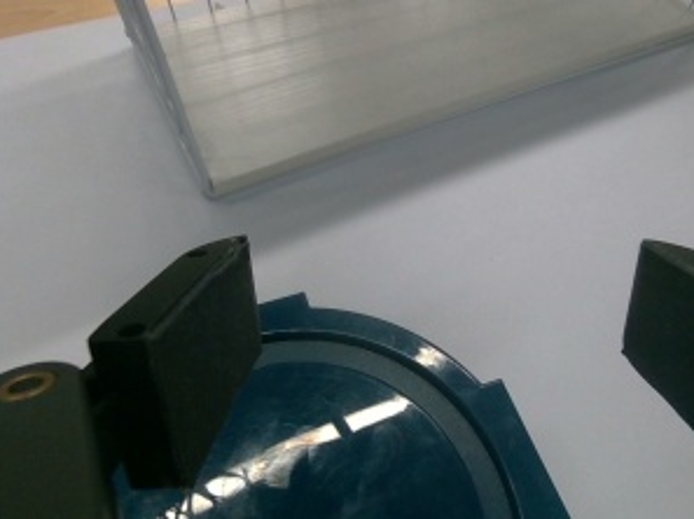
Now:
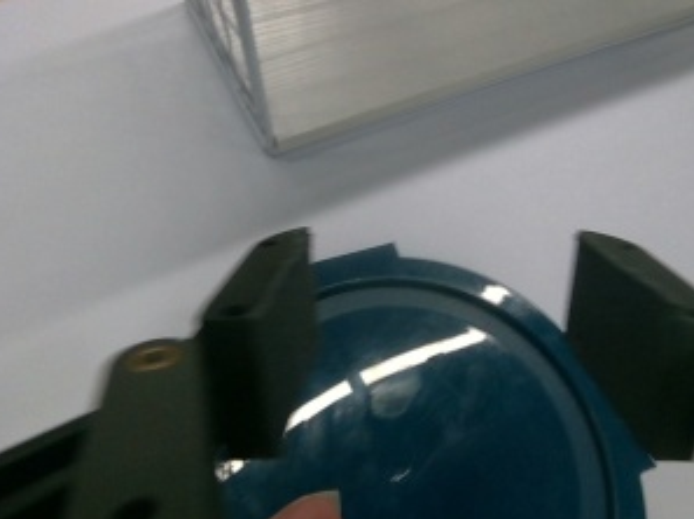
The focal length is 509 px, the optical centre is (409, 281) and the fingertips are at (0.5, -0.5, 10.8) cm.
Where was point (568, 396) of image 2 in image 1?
[484, 458]
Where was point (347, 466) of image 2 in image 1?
out of view
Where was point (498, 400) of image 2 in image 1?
[404, 465]
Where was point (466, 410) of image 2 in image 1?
[367, 476]
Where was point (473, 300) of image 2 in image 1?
[386, 353]
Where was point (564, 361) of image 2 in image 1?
[481, 418]
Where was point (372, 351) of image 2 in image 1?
[270, 412]
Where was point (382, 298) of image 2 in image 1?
[287, 352]
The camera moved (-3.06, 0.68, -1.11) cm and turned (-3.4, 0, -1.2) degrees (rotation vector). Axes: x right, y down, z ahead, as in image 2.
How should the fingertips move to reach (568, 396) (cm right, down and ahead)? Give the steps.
Match in image 1: (484, 458)
Lens distortion: small
With the camera's turn undone = (484, 458) rotated by (3.4, 0, 1.2) degrees = (479, 426)
Disparity in x = 479 − 568 = -89 px
Pixels from centre = 479 − 409 = 70 px
Depth = (focal length × move right − pixels from centre × move ahead) / disparity = (509 × (-3.06) − 70 × (-1.11)) / (-89) = (-1557.54 − (-77.7)) / (-89) = -1479.84 / (-89) = 16.6 cm
Right of the camera = (x − centre x) × depth / focal length = (568 − 409) × 16.6 / 509 = 5.2 cm
Down from the camera = (y − centre y) × depth / focal length = (396 − 281) × 16.6 / 509 = 3.8 cm
Offset = (right, down, depth) − fingertips = (5.2, 3.8, 16.6) − (0.5, -0.5, 10.8) = (4.7, 4.3, 5.8) cm
Between the fingers? no
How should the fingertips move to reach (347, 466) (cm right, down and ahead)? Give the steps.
Match in image 1: out of view, so can't triangulate
Estimated depth ≈ 15.5 cm
Right of the camera = (x − centre x) × depth / focal length = (347 − 409) × 15.5 / 509 = -1.9 cm
Down from the camera = (y − centre y) × depth / focal length = (466 − 281) × 15.5 / 509 = 5.6 cm
Offset = (right, down, depth) − fingertips = (-1.9, 5.6, 15.5) − (0.5, -0.5, 10.8) = (-2.4, 6.1, 4.7) cm
Between the fingers? no
